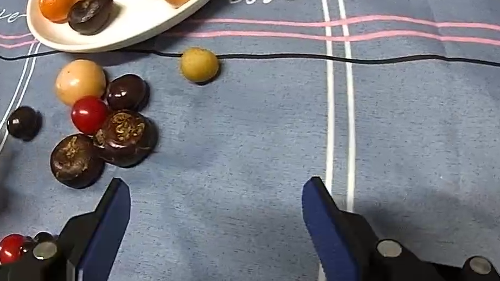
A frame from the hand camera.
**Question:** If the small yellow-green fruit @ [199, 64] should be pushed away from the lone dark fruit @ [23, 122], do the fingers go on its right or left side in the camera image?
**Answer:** left

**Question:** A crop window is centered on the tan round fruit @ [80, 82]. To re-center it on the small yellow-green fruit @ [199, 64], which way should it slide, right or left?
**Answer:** right

